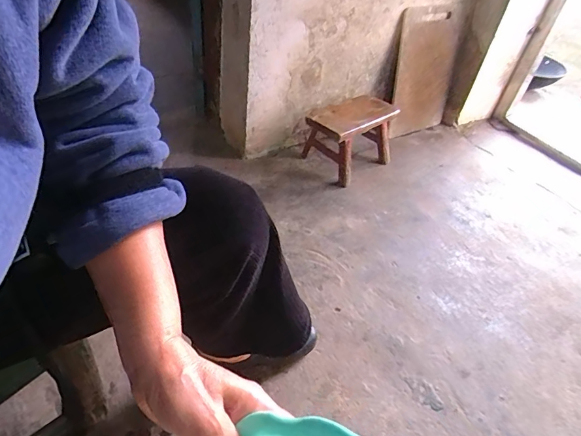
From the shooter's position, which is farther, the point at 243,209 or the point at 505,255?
the point at 505,255

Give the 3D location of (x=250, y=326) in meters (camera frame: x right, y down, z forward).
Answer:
(-0.048, 0.130, 0.476)

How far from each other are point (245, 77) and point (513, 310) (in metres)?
0.867

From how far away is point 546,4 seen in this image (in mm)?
1324

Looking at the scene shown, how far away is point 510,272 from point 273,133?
0.742 m

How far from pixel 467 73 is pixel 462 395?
1.103 meters

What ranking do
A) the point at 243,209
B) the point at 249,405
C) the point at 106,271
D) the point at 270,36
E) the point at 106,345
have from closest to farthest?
1. the point at 249,405
2. the point at 106,271
3. the point at 243,209
4. the point at 106,345
5. the point at 270,36

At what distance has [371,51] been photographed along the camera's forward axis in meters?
1.205

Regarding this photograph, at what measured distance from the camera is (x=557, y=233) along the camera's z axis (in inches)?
45.01

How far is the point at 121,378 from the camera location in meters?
0.695

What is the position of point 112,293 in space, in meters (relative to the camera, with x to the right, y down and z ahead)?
(-0.135, 0.057, 0.297)

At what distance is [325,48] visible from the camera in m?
1.113

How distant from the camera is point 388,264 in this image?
982 mm

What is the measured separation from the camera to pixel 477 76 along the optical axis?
1438 mm

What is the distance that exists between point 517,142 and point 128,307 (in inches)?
62.24

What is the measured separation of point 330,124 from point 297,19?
284mm

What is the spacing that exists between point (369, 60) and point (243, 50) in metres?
0.422

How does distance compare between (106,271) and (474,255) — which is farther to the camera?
(474,255)

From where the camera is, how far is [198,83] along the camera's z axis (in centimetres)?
123.4

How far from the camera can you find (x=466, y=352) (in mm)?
827

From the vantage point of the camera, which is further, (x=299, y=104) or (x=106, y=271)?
(x=299, y=104)

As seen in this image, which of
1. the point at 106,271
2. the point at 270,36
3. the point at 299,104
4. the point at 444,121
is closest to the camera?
the point at 106,271

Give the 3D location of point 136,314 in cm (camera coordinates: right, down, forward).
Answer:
(-11.1, 7.0, 28.4)
